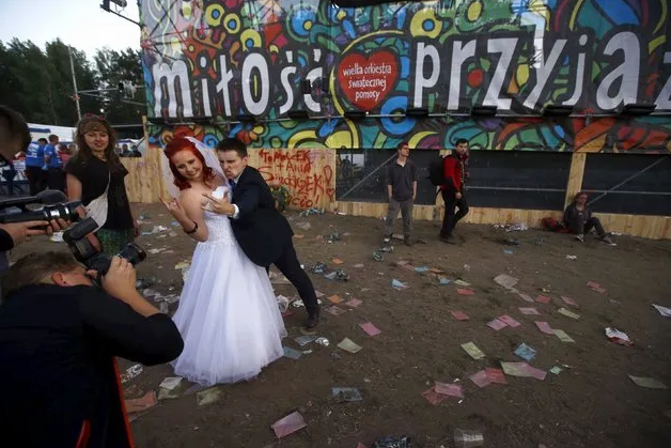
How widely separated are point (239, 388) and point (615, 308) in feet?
15.5

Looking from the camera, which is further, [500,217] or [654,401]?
[500,217]

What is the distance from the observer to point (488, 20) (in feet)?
25.4

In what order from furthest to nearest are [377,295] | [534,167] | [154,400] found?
[534,167]
[377,295]
[154,400]

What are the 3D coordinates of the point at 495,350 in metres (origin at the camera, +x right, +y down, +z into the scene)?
(1.64, 1.29, 3.32)

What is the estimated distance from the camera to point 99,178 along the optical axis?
3.26 meters

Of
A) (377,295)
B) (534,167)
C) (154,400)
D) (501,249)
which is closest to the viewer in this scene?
(154,400)

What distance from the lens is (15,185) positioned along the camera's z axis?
1252cm

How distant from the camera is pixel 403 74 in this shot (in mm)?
8396

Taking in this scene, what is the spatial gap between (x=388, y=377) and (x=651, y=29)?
9469 mm

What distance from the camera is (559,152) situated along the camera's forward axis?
792 centimetres

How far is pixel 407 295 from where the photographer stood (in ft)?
14.8

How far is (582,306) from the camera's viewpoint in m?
4.28

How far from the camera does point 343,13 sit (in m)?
8.52

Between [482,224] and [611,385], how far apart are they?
5.96 m

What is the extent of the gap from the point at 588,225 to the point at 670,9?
15.8 ft

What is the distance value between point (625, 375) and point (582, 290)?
2.04 meters

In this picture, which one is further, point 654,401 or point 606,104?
point 606,104

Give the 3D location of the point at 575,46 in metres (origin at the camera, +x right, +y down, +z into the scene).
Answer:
(5.48, -4.05, 7.43)

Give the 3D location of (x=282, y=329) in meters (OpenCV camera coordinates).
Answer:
(-0.54, 1.08, 3.32)

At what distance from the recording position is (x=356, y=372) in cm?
298

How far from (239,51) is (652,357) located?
10.8 m

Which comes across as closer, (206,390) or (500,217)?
(206,390)
